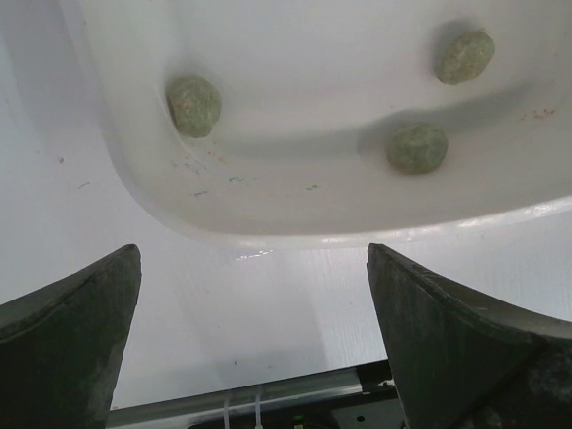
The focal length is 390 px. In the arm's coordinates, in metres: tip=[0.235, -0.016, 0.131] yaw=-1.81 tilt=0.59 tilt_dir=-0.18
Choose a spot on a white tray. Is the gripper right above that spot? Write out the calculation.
White tray: pixel (318, 57)
Spot straight below the gripper: (260, 204)
Gap right in the image: about 0.035 m
Gap up in the image: about 0.081 m
Image right, in the arm's axes = (cos(yaw), sin(yaw)) = (cos(-1.81), sin(-1.81)) = (-0.237, -0.972)
Image up, in the arm's axes = (-sin(yaw), cos(yaw)) = (0.972, -0.237)
Move = gap right * image right + gap up * image up = 0.035 * (-0.237, -0.972) + 0.081 * (0.972, -0.237) = (0.070, -0.053) m
Target = tip + move = (0.235, -0.016) + (0.070, -0.053) = (0.305, -0.069) m
Distance to move = sqrt(0.070^2 + (-0.053)^2) = 0.088 m
Lined up (within 0.02 m)? 0.088 >= 0.02, so no
